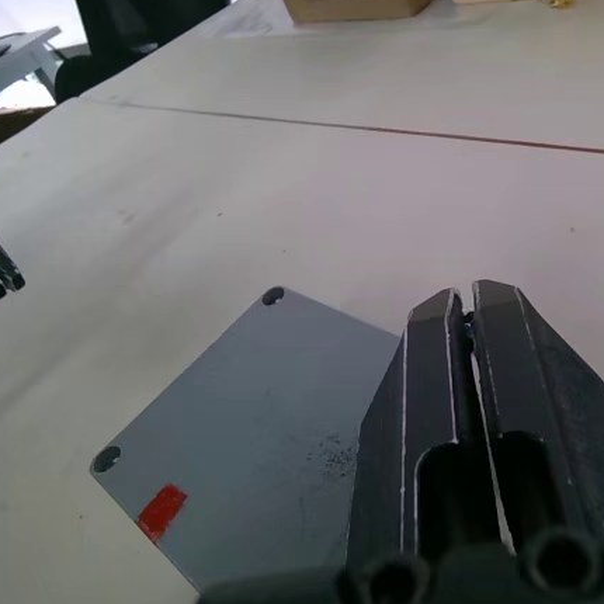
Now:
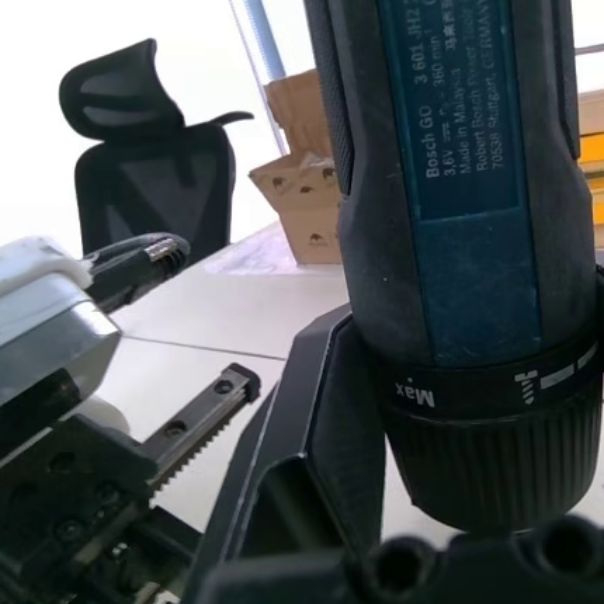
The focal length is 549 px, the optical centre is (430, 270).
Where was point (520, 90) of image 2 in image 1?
moved
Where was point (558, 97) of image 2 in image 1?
moved
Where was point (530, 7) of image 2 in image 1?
out of view
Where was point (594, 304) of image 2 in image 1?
moved
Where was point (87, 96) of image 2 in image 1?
out of view
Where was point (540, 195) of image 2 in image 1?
moved
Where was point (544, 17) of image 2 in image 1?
out of view
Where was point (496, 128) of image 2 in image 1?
out of view
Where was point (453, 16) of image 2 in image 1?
out of view
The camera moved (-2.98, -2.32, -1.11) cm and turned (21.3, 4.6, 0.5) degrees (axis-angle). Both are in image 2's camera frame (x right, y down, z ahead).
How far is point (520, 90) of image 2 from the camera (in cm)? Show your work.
In image 1: it moved, so can't triangulate
Depth by eye: about 6.4 cm
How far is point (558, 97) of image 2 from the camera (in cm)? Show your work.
In image 1: it moved, so can't triangulate
Depth by eye: about 6.7 cm
